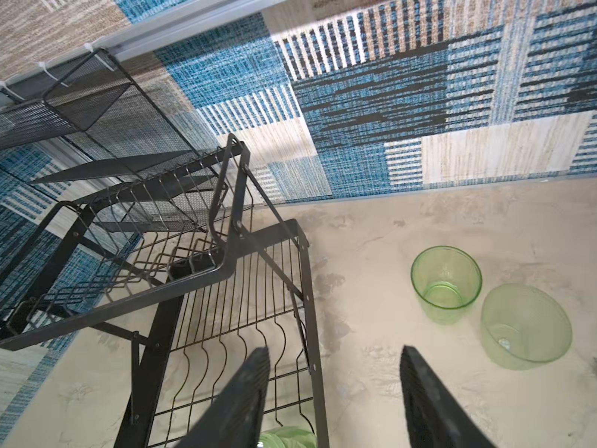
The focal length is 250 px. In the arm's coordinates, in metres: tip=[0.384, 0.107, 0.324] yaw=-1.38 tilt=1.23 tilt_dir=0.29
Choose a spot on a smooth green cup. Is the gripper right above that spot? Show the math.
Smooth green cup: pixel (438, 290)
Spot straight below the gripper: (404, 436)
Offset right in the picture ≈ 0.089 m
Offset up in the picture ≈ 0.168 m
Picture right, in the arm's axes = (cos(yaw), sin(yaw)) = (cos(-1.38), sin(-1.38)) = (0.190, -0.982)
Picture up, in the arm's axes = (-sin(yaw), cos(yaw)) = (0.982, 0.190)
Move = offset right · picture right + offset up · picture up = 0.089 · (0.190, -0.982) + 0.168 · (0.982, 0.190) = (0.182, -0.055) m
New position = tip + move = (0.384, 0.107) + (0.182, -0.055) = (0.566, 0.052) m
Length of the move = √(0.182² + (-0.055)²) = 0.190 m
Lined up (within 0.02 m)? 0.190 ≥ 0.02, so no
